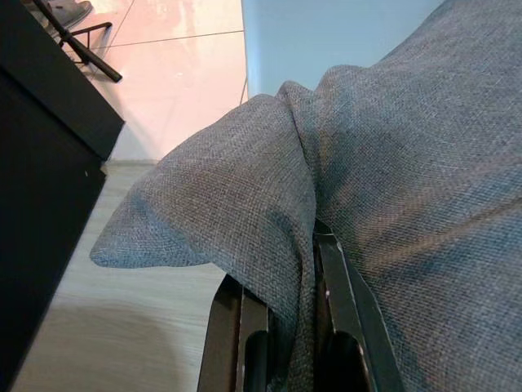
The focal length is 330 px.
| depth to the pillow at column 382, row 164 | 4.1in. |
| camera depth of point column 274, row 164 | 3.5in. |
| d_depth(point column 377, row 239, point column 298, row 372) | 0.9in. |
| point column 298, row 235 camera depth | 3.0in. |
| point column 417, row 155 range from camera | 3.9in. |
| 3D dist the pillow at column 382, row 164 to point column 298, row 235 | 1.8in. |
